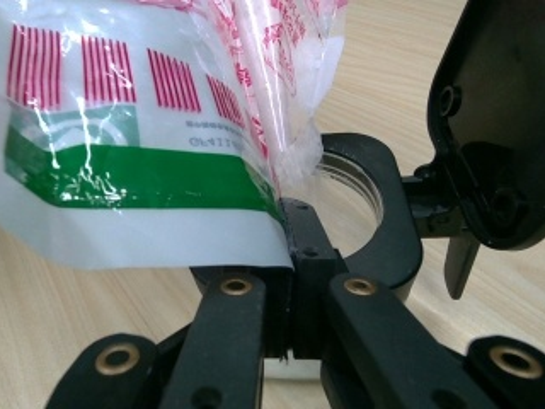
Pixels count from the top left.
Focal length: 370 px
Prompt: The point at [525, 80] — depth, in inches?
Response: 3.7

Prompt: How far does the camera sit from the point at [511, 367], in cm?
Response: 5.5

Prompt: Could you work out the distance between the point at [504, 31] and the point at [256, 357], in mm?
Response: 105

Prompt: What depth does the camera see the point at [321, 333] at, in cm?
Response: 7.9

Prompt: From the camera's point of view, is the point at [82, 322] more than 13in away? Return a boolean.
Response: False

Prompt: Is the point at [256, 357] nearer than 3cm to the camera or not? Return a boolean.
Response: False

